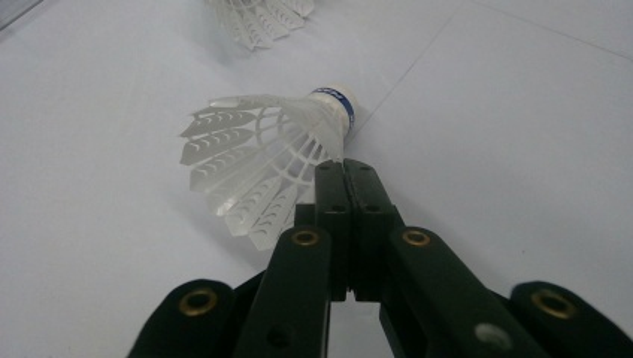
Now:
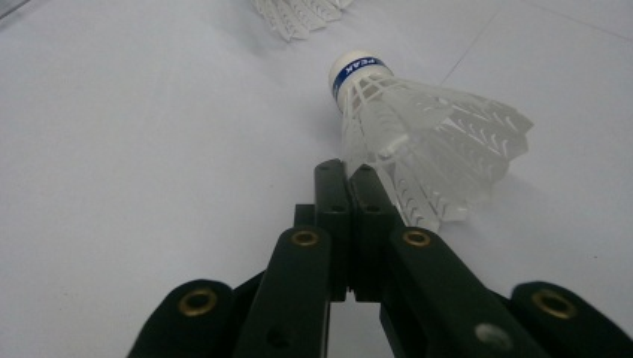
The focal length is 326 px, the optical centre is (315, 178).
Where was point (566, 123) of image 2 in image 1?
[510, 124]
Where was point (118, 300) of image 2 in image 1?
[91, 294]
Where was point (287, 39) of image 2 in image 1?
[250, 48]
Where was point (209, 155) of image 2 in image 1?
[176, 161]
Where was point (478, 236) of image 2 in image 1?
hidden
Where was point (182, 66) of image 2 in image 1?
[155, 77]
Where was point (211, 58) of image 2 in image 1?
[181, 69]
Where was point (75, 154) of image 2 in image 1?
[57, 162]
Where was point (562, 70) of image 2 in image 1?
[511, 72]
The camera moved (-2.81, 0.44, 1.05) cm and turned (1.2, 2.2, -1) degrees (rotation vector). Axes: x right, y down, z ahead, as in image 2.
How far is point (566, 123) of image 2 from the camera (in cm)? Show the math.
Same point in image 1: (510, 124)
Lens distortion: small
Without the rotation = (510, 124) rotated by (-1.2, -2.2, 1) degrees = (494, 135)
Parallax in x = 494 − 566 = -72 px
Pixels from centre = 494 − 315 = 179 px
Depth = (focal length × move right − pixels from centre × move ahead) / parallax = (326 × (-2.81) − 179 × 1.05) / (-72) = (-916.06 − 187.95) / (-72) = -1104.01 / (-72) = 15.3 cm
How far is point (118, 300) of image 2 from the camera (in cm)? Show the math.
Same point in image 1: (91, 294)
Lens distortion: small
Without the rotation = (91, 294) rotated by (-1.2, -2.2, 1) degrees = (68, 301)
Parallax in x = 68 − 118 = -50 px
Pixels from centre = 68 − 315 = -247 px
Depth = (focal length × move right − pixels from centre × move ahead) / parallax = (326 × (-2.81) − (-247) × 1.05) / (-50) = (-916.06 − (-259.35)) / (-50) = -656.71 / (-50) = 13.1 cm
